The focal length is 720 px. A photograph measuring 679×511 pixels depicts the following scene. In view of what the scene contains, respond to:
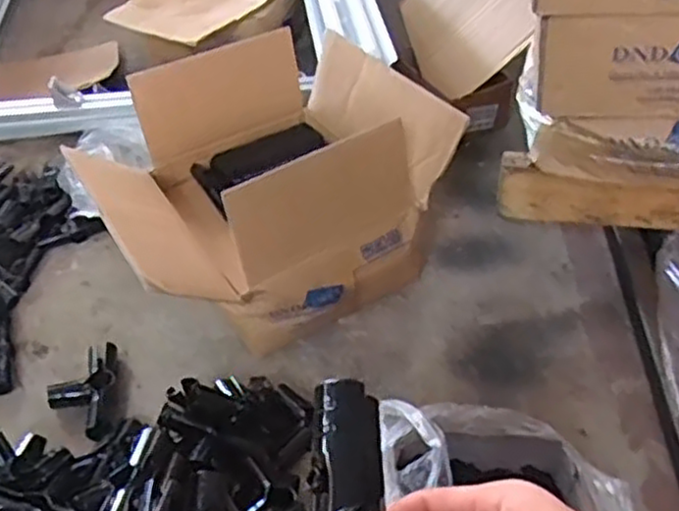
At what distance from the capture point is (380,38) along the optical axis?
1261mm

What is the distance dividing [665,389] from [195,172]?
74.1cm

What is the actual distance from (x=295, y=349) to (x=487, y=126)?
0.632m

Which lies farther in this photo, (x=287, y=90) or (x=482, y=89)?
(x=482, y=89)

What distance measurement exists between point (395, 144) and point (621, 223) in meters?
0.390

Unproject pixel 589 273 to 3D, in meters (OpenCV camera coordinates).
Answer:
(0.382, 0.028, 1.108)

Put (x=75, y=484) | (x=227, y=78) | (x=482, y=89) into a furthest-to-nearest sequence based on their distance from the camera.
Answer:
(x=482, y=89) > (x=227, y=78) > (x=75, y=484)

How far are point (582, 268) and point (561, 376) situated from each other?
0.712 ft

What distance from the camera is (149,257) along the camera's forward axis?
2.800ft

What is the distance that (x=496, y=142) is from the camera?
1.367 meters

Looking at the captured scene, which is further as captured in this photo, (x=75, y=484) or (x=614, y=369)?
(x=614, y=369)

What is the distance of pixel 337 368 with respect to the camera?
0.981 m

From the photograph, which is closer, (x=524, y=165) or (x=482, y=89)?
(x=524, y=165)

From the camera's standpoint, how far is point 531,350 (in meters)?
1.007

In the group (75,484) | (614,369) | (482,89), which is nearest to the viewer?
(75,484)

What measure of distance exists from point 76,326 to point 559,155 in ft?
2.383

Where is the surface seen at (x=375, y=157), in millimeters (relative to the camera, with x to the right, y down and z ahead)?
(47, -127, 943)

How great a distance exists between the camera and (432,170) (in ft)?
3.346

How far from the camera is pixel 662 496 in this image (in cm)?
83.6

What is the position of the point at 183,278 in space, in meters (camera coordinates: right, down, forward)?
(-0.183, 0.027, 0.855)

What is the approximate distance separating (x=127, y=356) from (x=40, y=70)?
2.915 feet

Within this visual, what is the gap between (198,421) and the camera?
829 mm

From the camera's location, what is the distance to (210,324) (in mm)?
1029
